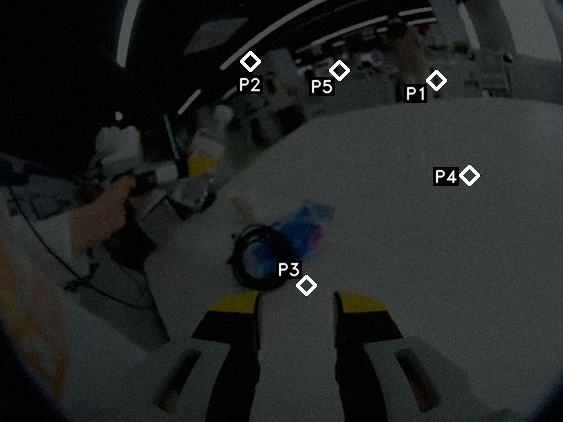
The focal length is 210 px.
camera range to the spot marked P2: 396.3 centimeters
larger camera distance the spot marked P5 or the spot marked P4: the spot marked P5
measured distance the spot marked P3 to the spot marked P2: 526.8 centimeters
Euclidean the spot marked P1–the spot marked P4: 284.1 centimeters
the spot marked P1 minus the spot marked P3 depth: 146.9 centimeters
